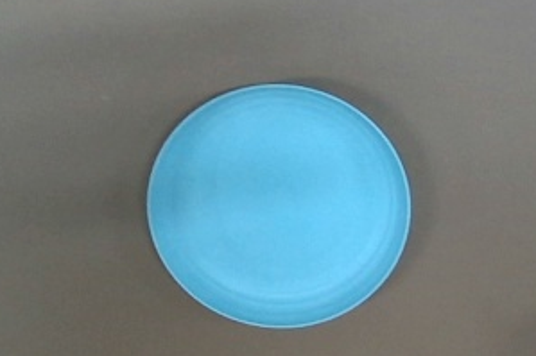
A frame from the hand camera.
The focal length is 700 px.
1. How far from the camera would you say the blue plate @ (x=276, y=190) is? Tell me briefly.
The blue plate @ (x=276, y=190) lies at roughly 0.55 m from the camera.
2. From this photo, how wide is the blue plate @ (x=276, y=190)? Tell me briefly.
The real-world width of the blue plate @ (x=276, y=190) is close to 0.20 m.
